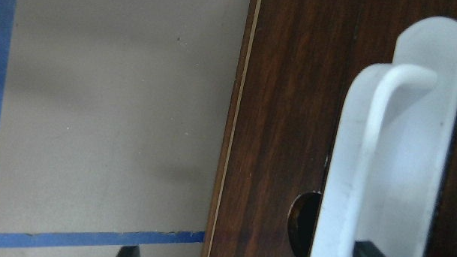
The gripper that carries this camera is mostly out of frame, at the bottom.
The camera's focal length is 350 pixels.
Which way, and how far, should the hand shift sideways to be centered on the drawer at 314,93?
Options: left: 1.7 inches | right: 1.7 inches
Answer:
right: 1.7 inches
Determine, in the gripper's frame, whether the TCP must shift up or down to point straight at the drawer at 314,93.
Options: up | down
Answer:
up
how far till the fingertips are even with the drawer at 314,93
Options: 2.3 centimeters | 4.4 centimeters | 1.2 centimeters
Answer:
4.4 centimeters
